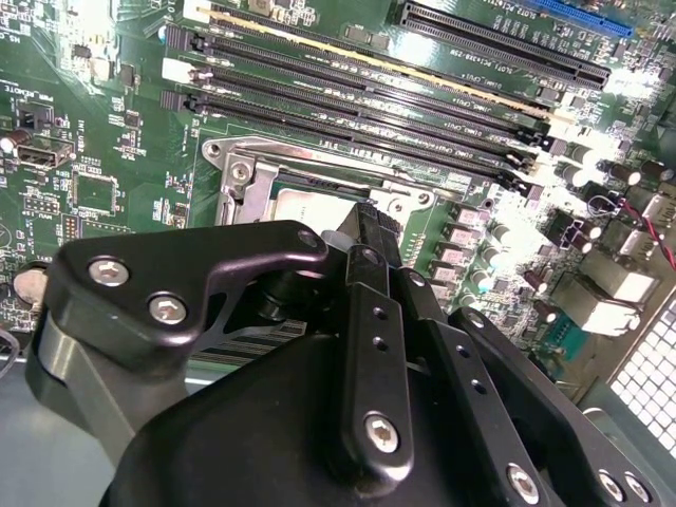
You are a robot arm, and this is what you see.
Q: distance between the surface at (33, 136) and the cpu cover at (245, 174)? Tell me briefly.
A: Best guess: 7.9 centimeters.
Q: Taking 30 centimeters as the threshold, is the surface at (662, 390) beyond it from the camera? Reply YES or NO.
A: NO
Q: Camera-to-cpu cover at (245, 174) range? Tell me briefly.
A: Roughly 17.2 centimeters.
Q: Please report the distance between the lens and the surface at (33, 136). Tell me briefly.
A: Maybe 15.4 centimeters.
Q: What's the camera depth reading for the surface at (204, 186)? Answer in a sentence.
A: It's about 17.8 centimeters away.
Q: Which of the surface at (536, 381) and the surface at (41, 162) is at the front, depth-wise? Answer in a sentence.
A: It's the surface at (536, 381).
Q: Depth of the surface at (163, 125) from the viewer? Tell me briefly.
A: Roughly 16.5 centimeters from the viewpoint.
Q: Depth of the surface at (144, 148) from the viewer? Tell me briefly.
A: Maybe 16.8 centimeters.
